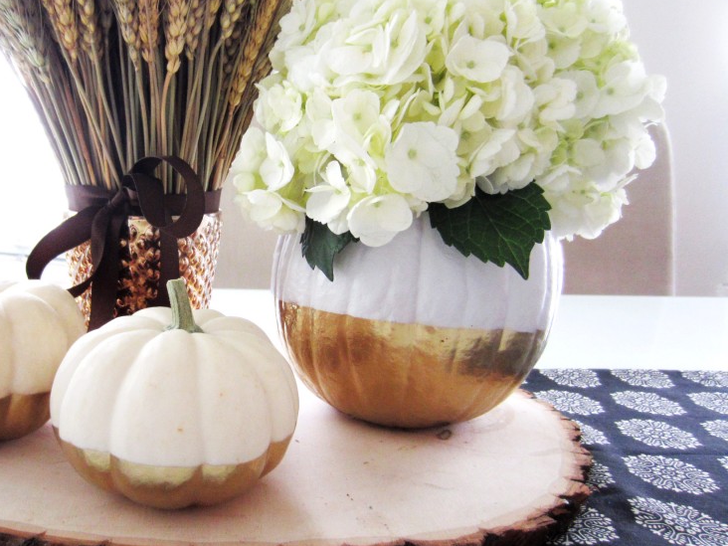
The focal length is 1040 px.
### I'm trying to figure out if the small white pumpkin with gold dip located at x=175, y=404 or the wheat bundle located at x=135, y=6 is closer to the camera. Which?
small white pumpkin with gold dip

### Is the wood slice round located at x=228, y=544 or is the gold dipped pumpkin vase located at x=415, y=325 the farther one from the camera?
gold dipped pumpkin vase

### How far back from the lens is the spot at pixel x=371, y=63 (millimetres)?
429

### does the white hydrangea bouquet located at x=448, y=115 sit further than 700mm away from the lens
No

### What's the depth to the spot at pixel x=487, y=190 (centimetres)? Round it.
45

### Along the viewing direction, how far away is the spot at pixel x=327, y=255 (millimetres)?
467

